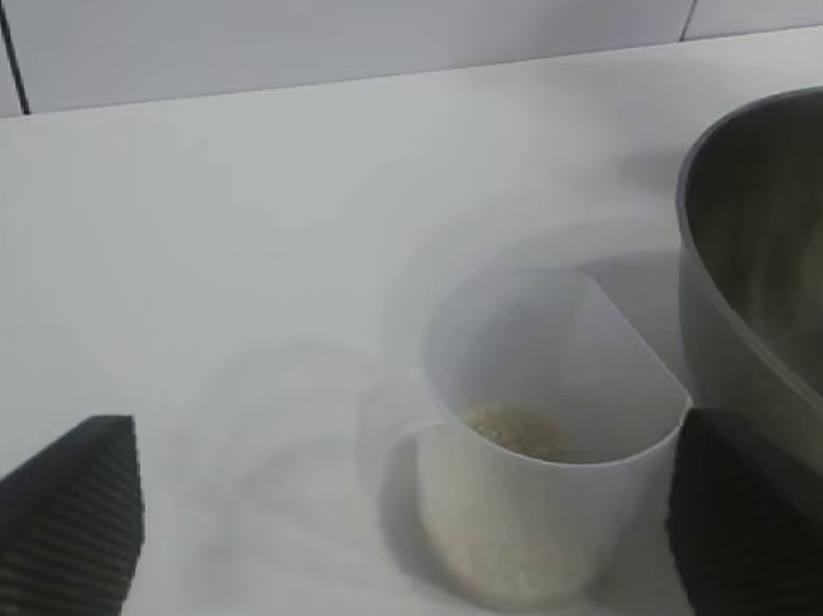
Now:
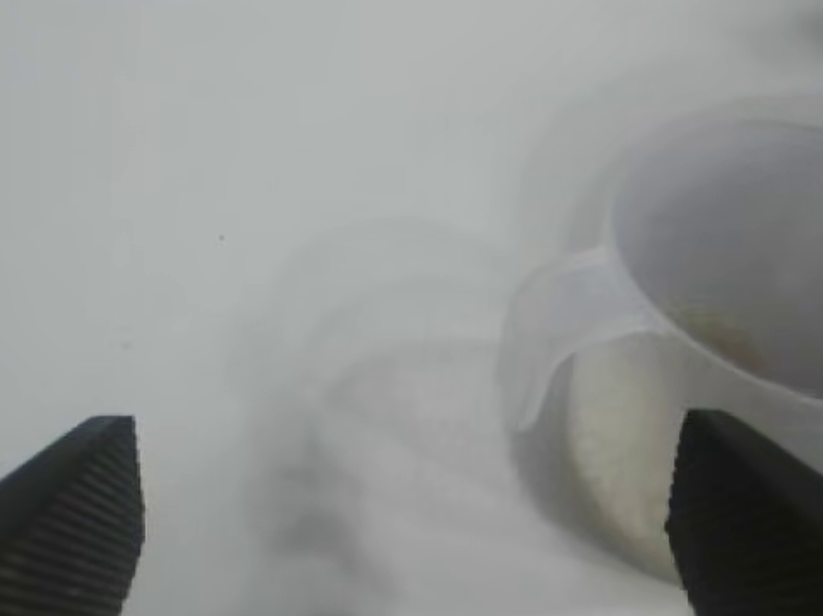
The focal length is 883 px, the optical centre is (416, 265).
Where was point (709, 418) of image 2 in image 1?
on the gripper
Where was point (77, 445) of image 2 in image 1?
on the gripper
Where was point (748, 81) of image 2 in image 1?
[570, 214]
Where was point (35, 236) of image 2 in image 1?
out of view
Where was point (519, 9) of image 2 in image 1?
[390, 160]
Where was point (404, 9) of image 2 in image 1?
[296, 163]
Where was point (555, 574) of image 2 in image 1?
[408, 611]
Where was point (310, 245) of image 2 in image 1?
[218, 365]
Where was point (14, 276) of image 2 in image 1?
out of view
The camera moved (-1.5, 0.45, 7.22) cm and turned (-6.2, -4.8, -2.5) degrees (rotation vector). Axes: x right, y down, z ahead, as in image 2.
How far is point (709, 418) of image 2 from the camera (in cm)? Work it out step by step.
Match in image 1: it moves with the camera, so can't triangulate
Depth ≈ 11.5 cm
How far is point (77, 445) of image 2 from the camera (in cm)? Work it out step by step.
Match in image 1: it moves with the camera, so can't triangulate
Depth ≈ 10.7 cm
